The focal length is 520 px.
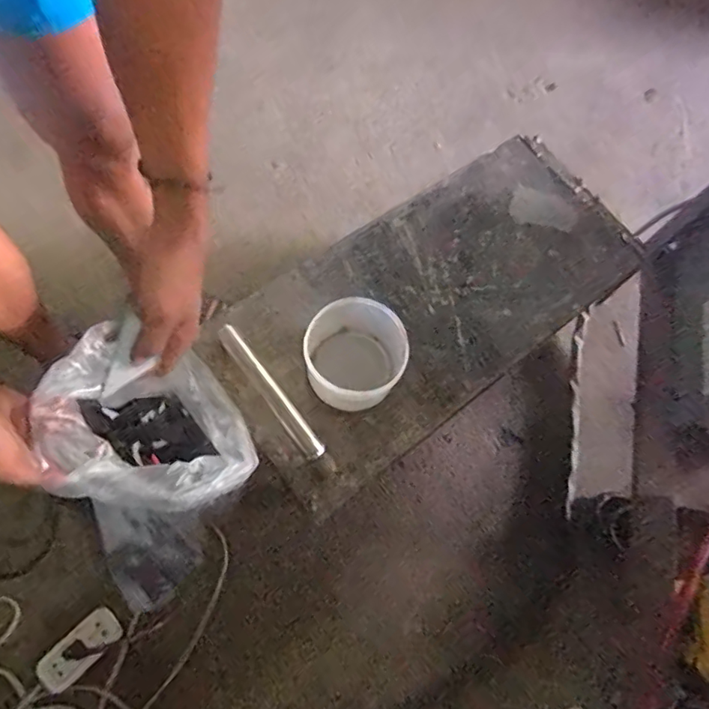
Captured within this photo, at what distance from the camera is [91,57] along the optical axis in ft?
1.723

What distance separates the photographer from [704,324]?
0.742m

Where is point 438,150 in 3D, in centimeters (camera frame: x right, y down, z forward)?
(19.2, -46.6, 119.6)

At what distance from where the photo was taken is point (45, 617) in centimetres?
81.6

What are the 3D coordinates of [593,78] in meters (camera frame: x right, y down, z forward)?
(0.576, -0.664, 1.261)

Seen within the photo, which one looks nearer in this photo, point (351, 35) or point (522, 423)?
point (522, 423)

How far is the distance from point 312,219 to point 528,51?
0.718m

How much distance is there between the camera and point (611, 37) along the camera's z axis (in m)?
1.403

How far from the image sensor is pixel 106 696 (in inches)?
30.94

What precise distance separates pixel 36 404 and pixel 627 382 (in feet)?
3.088

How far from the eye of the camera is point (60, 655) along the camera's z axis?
79.2cm

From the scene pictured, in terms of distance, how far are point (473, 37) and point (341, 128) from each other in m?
0.435

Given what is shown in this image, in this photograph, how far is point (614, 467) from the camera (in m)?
0.924

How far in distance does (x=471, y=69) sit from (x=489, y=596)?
46.22 inches

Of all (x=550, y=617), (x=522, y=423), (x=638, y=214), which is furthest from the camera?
(x=638, y=214)

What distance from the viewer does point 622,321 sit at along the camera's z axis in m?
1.012

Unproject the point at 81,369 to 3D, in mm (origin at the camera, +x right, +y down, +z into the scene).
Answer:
(-295, 16, 566)

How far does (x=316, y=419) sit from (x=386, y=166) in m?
0.728

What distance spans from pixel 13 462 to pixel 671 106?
4.855ft

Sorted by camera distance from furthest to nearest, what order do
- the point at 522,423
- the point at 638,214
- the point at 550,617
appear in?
the point at 638,214 > the point at 522,423 > the point at 550,617

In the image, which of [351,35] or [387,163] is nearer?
[387,163]

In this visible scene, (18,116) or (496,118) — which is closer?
(18,116)

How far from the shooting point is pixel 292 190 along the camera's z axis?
3.640 feet
